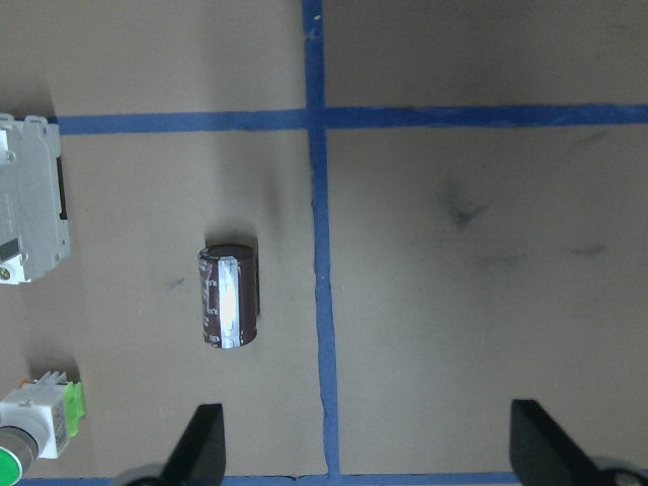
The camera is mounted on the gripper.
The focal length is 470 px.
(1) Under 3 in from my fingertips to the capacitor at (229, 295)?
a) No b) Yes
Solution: a
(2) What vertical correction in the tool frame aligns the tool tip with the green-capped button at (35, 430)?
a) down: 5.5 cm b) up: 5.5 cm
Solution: a
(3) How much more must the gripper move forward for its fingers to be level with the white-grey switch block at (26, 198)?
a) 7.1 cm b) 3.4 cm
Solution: a
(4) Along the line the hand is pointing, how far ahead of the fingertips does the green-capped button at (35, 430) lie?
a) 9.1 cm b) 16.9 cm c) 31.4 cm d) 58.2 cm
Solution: a
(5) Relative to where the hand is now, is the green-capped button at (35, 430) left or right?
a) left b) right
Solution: a
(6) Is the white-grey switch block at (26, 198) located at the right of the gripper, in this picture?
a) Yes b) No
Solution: b
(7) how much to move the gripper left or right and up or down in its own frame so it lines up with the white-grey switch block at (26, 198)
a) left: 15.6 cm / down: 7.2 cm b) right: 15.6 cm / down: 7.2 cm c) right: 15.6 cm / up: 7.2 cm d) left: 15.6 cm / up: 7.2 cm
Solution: d
